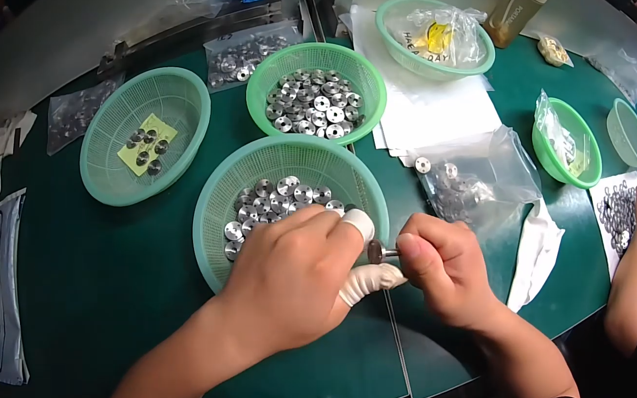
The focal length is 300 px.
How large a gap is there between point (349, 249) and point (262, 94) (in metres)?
0.261

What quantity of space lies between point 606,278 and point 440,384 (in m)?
0.389

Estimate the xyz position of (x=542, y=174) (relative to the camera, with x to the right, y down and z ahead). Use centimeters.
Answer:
(37.2, -5.5, 39.9)

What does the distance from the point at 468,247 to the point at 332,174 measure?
7.02 inches

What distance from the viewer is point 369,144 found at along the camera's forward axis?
1.249ft

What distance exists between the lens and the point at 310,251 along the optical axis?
0.579 feet

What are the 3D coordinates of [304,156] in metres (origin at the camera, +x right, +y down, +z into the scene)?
(-0.016, -0.048, 0.332)

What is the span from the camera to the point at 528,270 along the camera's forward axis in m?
0.336

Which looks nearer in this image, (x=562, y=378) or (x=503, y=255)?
(x=562, y=378)

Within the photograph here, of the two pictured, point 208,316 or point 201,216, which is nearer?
point 208,316

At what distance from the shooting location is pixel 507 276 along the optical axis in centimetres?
33.5

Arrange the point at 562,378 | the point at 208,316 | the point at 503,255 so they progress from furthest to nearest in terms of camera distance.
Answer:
the point at 503,255 > the point at 562,378 > the point at 208,316

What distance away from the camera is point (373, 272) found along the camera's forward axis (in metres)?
0.193

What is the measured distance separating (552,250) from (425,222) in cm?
29.2

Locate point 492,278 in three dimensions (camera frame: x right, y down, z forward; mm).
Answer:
(228, 100, 334)

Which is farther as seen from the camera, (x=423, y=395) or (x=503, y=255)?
(x=503, y=255)

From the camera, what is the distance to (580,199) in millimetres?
383

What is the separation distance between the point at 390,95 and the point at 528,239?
0.941 feet

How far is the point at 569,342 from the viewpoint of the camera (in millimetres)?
421

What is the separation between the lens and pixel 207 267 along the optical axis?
26.4cm

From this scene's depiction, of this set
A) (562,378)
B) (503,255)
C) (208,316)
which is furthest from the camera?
(503,255)

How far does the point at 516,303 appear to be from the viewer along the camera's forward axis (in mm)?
316

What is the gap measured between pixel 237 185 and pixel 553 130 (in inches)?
17.83
